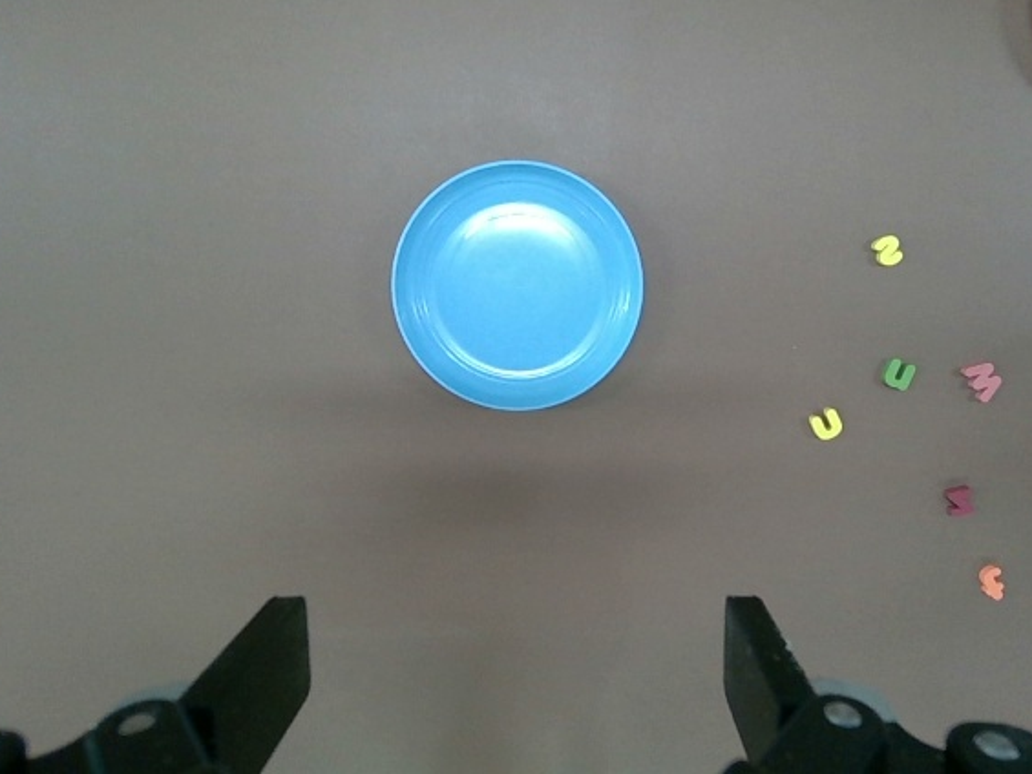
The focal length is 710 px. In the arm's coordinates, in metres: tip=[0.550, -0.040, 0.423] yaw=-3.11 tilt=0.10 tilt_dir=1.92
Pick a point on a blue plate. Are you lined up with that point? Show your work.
Blue plate: at (517, 285)
Where the gripper would land: (533, 327)
Gap right in the picture ≈ -0.012 m
Gap up in the picture ≈ 0.034 m
Picture right, in the arm's axes = (cos(yaw), sin(yaw)) = (cos(-3.11), sin(-3.11)) = (-1.000, -0.032)
Picture up, in the arm's axes = (-sin(yaw), cos(yaw)) = (0.032, -1.000)
Move = gap right * picture right + gap up * picture up = -0.012 * (-1.000, -0.032) + 0.034 * (0.032, -1.000) = (0.013, -0.034) m
Goal = tip + move = (0.550, -0.040) + (0.013, -0.034) = (0.563, -0.074) m
Length of the move = sqrt(0.013^2 + (-0.034)^2) = 0.036 m
Lined up (within 0.02 m)? 0.036 >= 0.02, so no
